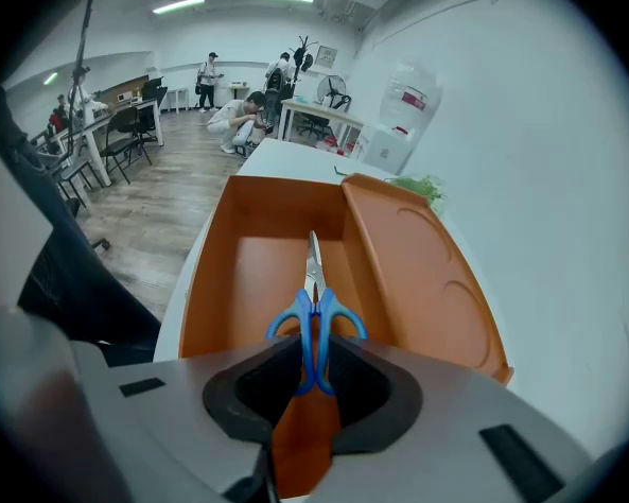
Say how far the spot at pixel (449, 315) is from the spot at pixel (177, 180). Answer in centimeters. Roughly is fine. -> From the spot at pixel (449, 315) to the spot at pixel (177, 180) it is 192 cm.
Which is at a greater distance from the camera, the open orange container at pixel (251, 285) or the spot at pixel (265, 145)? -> Seen from the camera, of the open orange container at pixel (251, 285) and the spot at pixel (265, 145) the further one is the spot at pixel (265, 145).
